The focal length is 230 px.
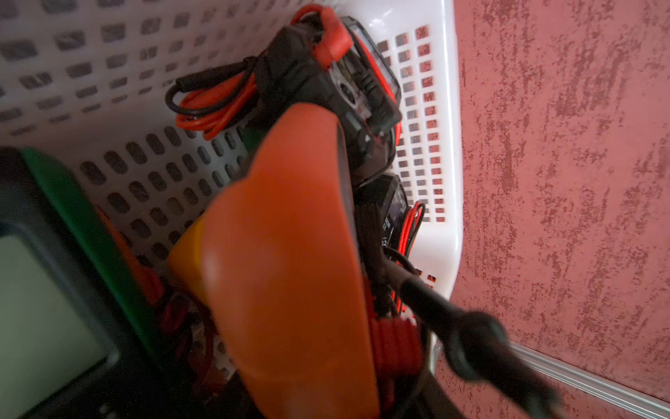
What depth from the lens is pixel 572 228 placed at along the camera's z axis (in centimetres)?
37.8

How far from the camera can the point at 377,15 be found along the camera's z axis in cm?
15.7

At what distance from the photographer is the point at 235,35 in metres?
0.11

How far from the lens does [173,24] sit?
0.265 ft

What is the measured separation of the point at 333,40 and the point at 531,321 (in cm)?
73.6

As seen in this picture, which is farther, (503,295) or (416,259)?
(503,295)

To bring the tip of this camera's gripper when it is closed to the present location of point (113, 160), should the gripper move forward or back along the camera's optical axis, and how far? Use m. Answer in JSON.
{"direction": "forward", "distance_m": 0.018}

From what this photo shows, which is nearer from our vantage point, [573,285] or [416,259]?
[416,259]

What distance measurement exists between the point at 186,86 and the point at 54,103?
0.04 metres

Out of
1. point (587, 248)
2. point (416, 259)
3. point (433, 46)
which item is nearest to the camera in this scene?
point (433, 46)

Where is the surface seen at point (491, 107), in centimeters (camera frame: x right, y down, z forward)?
(23.4, -13.2, 34.1)

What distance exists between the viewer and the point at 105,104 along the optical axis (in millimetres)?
97

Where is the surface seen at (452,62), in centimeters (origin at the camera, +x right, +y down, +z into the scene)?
(8.7, -9.6, 16.8)

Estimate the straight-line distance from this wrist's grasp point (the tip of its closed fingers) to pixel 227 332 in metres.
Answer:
0.05

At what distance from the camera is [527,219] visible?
1.352ft

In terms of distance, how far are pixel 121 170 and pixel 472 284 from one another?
691 mm

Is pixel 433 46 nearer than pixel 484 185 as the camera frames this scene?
Yes

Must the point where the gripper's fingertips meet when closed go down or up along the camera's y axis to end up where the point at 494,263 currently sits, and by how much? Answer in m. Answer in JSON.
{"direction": "down", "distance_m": 0.068}

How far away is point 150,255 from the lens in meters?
0.13

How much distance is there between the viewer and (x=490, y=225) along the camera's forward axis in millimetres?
461

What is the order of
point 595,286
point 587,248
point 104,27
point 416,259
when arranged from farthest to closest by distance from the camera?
point 595,286 → point 587,248 → point 416,259 → point 104,27

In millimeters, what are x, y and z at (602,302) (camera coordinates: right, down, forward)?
(494, 166, 427)

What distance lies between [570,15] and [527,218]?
27.6 centimetres

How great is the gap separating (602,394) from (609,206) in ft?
1.62

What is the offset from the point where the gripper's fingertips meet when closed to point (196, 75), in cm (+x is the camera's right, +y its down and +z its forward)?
(-5.8, -10.2, 0.5)

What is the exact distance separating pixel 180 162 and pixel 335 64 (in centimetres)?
9.8

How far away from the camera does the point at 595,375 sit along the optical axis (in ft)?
1.78
